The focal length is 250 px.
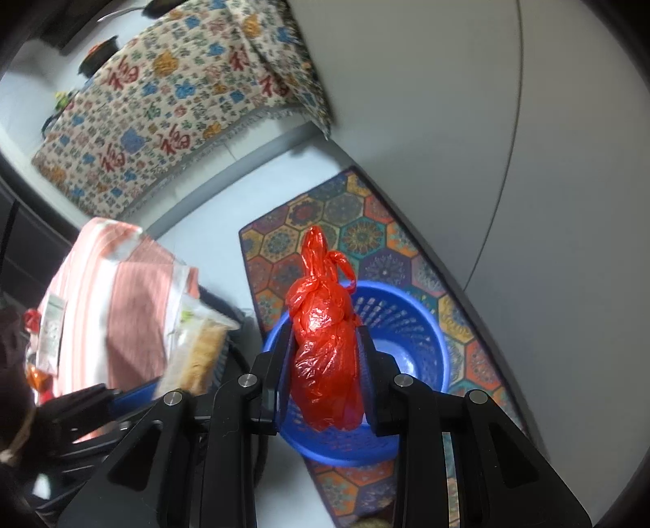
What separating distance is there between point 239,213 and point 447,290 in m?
0.771

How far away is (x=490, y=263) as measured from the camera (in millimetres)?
295

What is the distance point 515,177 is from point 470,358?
418mm

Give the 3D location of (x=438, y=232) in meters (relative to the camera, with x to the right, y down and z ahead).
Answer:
(0.215, -0.066, 0.424)

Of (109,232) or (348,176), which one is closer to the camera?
(109,232)

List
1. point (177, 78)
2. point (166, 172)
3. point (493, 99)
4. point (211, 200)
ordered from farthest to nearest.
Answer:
point (211, 200)
point (166, 172)
point (177, 78)
point (493, 99)

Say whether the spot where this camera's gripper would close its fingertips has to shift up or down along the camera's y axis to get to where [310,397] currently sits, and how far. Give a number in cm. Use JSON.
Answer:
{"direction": "down", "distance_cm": 2.3}

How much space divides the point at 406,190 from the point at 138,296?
1.600ft

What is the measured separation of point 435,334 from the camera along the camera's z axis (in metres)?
0.277

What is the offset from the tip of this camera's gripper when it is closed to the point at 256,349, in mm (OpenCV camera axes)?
(-179, 182, 508)

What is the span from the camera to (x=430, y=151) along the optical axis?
30.1 centimetres

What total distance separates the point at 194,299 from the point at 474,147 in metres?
0.387

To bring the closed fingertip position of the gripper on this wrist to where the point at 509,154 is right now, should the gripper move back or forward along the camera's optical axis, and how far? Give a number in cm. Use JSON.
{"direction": "forward", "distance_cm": 3.7}

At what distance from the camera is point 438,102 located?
0.712ft

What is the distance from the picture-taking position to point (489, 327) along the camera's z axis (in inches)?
14.74

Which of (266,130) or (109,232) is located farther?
(266,130)

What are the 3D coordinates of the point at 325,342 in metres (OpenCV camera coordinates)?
(0.001, 0.033, 0.109)

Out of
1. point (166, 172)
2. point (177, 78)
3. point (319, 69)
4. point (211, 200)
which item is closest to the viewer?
point (319, 69)

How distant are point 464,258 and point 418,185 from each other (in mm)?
151

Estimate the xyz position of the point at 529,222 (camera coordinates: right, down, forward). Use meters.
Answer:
(0.207, -0.046, 0.185)

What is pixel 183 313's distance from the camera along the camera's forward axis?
0.285 metres

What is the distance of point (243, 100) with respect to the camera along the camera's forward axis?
728 millimetres

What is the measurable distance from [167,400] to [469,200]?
350mm

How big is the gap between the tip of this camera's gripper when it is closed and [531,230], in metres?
0.230

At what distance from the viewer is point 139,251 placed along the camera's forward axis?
1.086ft

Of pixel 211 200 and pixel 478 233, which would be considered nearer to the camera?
pixel 478 233

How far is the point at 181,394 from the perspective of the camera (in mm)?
65
